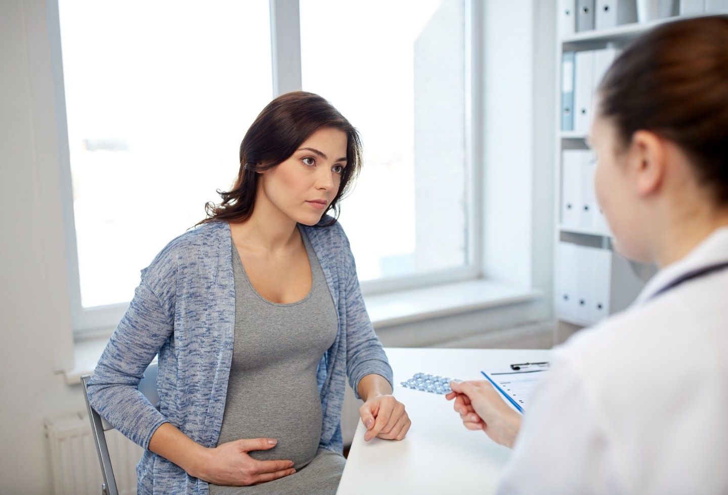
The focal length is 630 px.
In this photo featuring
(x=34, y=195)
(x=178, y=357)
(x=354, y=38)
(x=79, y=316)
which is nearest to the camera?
(x=178, y=357)

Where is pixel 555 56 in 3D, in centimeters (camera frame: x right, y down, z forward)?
(91, -90, 297)

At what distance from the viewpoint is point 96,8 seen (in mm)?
2211

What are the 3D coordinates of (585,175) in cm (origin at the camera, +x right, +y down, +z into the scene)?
(93, -30, 262)

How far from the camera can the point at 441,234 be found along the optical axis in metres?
3.20

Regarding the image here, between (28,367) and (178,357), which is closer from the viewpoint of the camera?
(178,357)

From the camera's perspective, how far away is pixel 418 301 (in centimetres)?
286

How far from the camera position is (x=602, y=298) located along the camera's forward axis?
2.64 meters

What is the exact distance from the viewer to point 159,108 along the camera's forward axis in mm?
2371

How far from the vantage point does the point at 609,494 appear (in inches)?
22.3

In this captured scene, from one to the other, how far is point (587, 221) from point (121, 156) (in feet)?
6.22

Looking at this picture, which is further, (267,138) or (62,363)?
(62,363)

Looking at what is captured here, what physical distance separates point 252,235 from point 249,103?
44.9 inches

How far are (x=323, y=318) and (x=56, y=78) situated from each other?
1363 millimetres

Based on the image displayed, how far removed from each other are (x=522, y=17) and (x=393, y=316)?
1.52 metres

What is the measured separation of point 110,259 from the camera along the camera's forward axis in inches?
92.7

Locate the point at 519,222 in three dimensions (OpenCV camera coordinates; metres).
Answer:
(0.76, -0.12, 3.07)

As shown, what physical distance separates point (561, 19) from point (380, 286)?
55.9 inches

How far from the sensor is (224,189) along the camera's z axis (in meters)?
2.64

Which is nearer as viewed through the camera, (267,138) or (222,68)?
(267,138)

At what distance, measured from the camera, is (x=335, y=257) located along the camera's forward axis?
1681 millimetres

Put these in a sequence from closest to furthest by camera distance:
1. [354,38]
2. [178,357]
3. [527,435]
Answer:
[527,435], [178,357], [354,38]

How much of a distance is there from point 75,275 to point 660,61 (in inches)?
84.5
